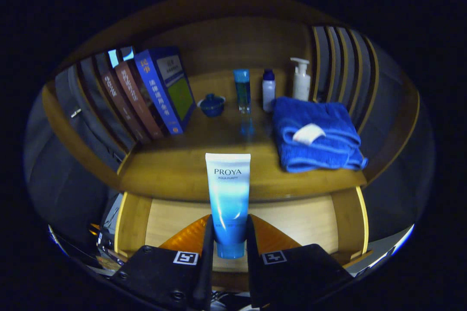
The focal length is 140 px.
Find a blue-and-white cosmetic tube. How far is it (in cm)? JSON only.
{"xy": [228, 194], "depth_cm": 11.7}
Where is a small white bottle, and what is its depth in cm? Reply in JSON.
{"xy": [268, 89], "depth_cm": 28.8}
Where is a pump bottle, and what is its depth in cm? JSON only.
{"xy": [301, 79], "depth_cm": 25.5}
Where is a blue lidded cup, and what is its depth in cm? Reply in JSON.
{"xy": [212, 104], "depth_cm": 31.7}
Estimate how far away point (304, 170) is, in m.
0.21
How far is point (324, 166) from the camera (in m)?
0.19
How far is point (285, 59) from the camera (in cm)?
27.7
